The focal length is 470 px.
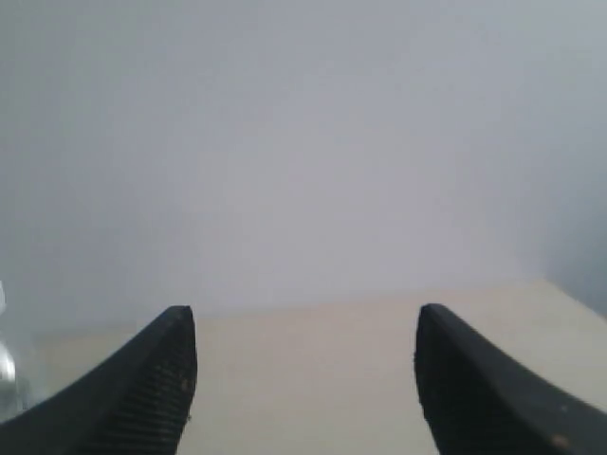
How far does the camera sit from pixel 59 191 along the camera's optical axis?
0.628m

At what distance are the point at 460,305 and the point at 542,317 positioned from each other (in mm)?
106

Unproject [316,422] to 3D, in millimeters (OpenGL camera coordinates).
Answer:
(15, -221, -487)

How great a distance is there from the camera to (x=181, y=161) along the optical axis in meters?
0.628

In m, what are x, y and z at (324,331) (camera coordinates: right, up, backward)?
(0.032, -0.171, -0.656)

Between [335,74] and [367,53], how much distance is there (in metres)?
0.048

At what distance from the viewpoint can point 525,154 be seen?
663 mm

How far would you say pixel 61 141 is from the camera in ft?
1.992

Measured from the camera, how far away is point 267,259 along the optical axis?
0.680 m

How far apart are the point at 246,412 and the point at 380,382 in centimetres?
15.5

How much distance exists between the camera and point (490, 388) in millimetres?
79

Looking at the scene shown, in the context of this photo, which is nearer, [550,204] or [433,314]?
[433,314]

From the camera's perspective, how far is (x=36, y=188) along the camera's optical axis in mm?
624

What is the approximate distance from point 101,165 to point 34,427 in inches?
23.78

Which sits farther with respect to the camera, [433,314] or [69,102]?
[69,102]

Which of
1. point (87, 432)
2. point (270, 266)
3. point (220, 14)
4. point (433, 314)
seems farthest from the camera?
point (270, 266)

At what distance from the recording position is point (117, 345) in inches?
26.42

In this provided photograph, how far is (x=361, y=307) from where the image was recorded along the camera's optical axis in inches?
28.05

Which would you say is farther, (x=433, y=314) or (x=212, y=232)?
(x=212, y=232)

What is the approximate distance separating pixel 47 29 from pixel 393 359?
1.888ft

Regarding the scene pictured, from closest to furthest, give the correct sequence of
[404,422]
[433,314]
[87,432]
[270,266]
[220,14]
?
[87,432]
[433,314]
[404,422]
[220,14]
[270,266]

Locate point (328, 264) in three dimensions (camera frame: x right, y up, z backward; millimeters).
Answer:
(39, -83, -689)
